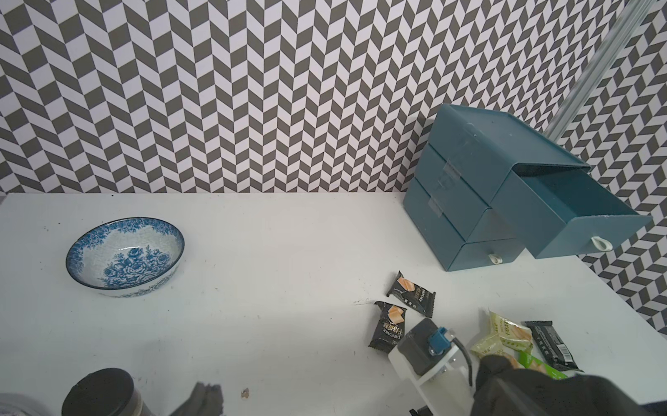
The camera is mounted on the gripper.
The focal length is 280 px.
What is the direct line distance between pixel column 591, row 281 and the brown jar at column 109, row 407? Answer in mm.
876 mm
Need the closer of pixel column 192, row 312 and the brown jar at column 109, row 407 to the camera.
the brown jar at column 109, row 407
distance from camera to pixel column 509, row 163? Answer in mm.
417 mm
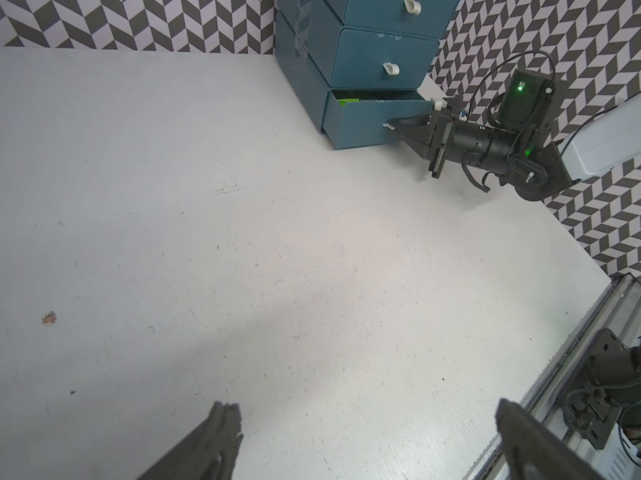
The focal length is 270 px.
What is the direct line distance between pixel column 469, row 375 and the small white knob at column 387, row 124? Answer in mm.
384 mm
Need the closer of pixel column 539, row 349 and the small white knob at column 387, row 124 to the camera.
pixel column 539, row 349
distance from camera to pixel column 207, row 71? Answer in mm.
506 mm
